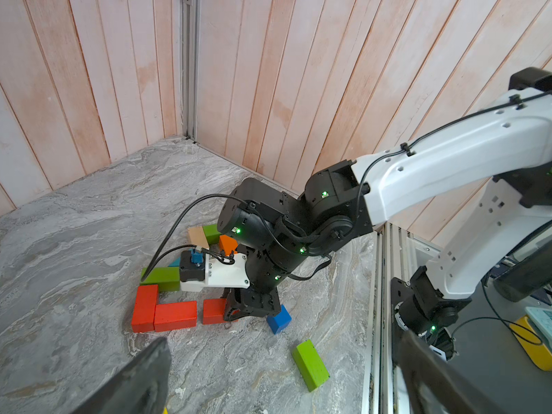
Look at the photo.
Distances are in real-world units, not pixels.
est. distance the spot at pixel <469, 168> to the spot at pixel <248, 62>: 24 in
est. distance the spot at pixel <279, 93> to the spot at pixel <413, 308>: 24 in
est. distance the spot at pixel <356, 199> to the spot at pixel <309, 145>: 20 in
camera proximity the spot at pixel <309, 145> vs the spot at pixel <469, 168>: the spot at pixel <469, 168>
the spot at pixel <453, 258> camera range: 15 in
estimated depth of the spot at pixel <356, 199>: 10 in
